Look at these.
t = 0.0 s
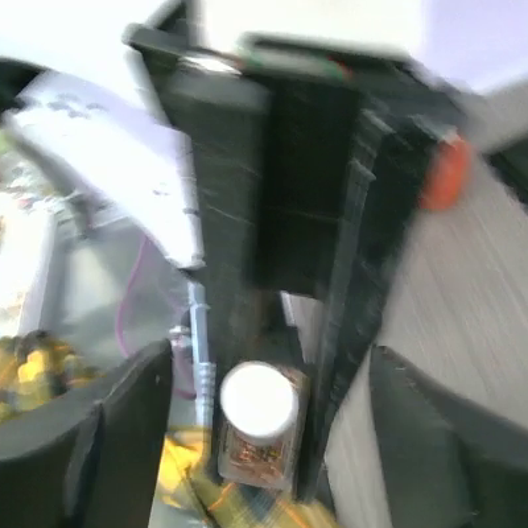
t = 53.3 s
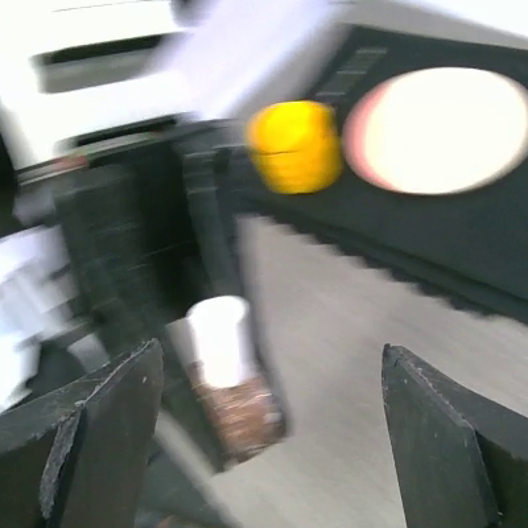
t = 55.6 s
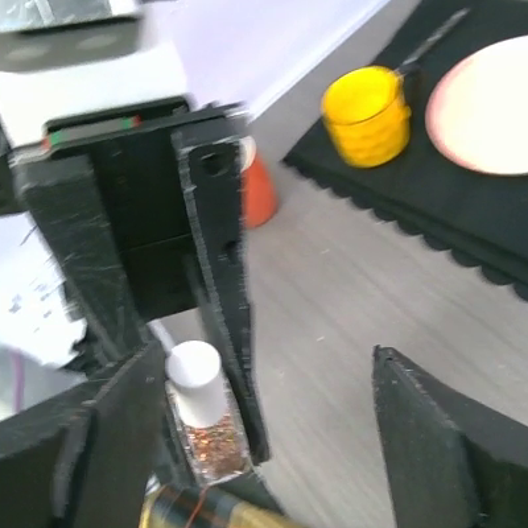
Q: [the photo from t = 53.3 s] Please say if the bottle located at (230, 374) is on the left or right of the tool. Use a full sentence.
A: To line up with the bottle located at (230, 374), the gripper must shift left.
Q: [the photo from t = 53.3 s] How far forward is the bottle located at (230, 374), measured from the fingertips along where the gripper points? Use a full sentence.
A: In the gripper's forward direction, the gap from the tips to the bottle located at (230, 374) measures 0.013 metres.
